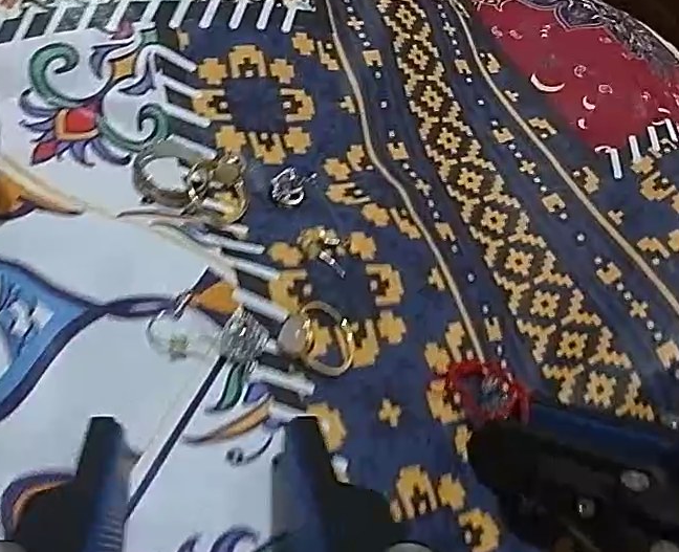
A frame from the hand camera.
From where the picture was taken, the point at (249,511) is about 13 cm away.
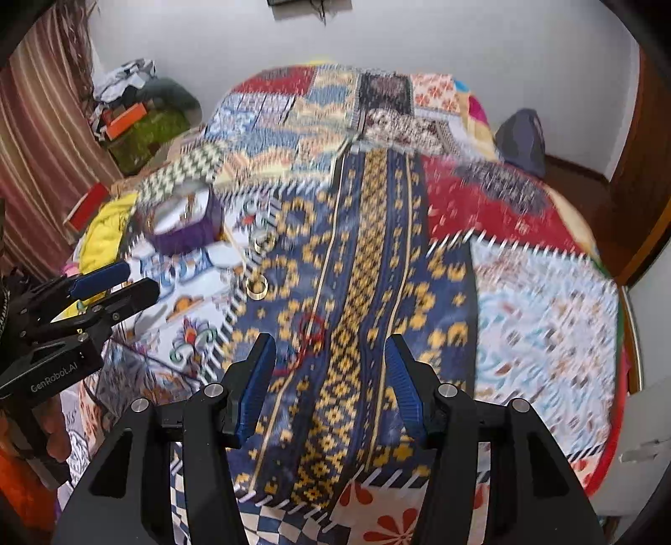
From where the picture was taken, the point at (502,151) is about 101 cm away.
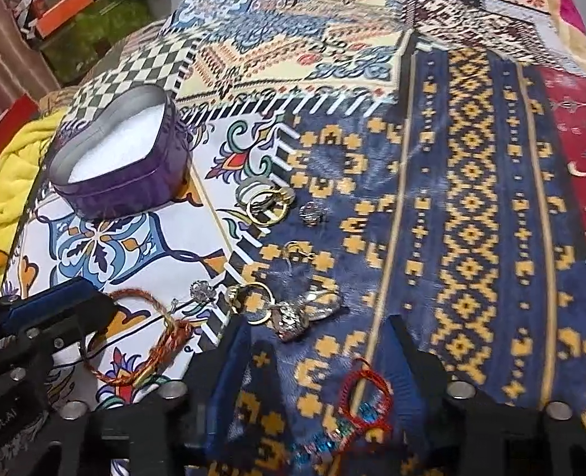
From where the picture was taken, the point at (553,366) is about 8 cm away.
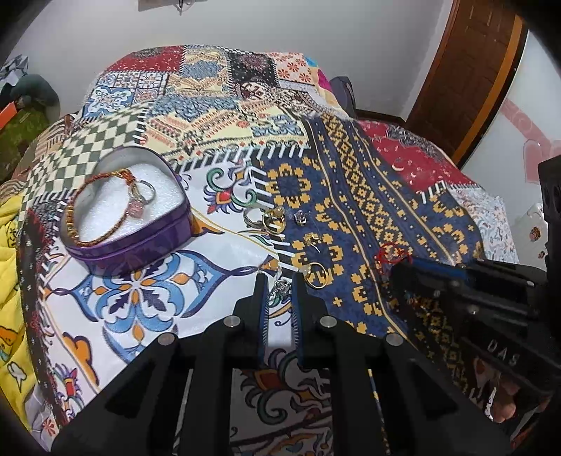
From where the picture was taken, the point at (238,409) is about 8 cm away.
